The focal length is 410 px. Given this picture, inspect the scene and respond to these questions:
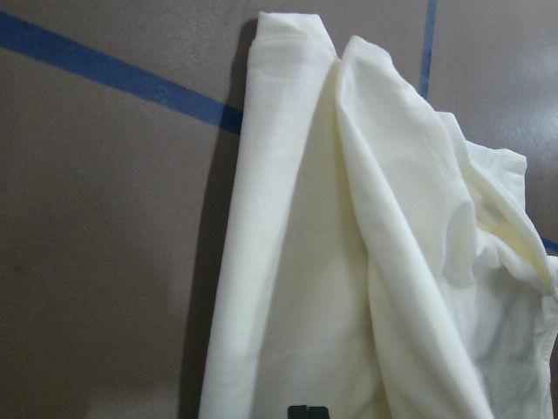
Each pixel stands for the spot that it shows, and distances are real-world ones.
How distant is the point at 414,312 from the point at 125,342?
11.9 centimetres

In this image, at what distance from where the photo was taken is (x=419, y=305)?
0.582ft

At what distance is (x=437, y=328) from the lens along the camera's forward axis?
0.177 meters

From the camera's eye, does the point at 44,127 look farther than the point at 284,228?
No

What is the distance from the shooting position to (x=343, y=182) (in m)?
0.194

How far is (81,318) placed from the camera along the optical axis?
13.0 cm

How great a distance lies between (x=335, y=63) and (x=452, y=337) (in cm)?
13.5

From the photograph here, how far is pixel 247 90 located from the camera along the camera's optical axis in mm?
168

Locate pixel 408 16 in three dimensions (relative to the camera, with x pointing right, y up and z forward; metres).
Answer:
(0.079, 0.121, 0.249)

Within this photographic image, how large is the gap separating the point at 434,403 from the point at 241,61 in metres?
0.171

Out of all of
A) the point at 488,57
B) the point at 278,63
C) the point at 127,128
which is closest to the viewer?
the point at 127,128

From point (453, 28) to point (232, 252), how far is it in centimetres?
23.9

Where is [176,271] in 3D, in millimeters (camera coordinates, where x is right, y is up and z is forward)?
(-38, -22, 150)

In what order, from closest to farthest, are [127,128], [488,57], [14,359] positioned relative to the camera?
[14,359]
[127,128]
[488,57]

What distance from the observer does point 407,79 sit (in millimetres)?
249

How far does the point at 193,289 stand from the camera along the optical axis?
15.5 centimetres

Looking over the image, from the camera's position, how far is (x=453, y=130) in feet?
0.836

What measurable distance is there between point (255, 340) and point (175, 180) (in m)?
0.073

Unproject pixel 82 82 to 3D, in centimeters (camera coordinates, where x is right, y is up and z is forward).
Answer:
(-6.3, 4.1, 12.9)

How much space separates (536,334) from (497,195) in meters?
0.148

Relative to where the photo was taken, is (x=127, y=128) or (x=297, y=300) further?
(x=297, y=300)

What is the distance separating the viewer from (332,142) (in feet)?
0.624
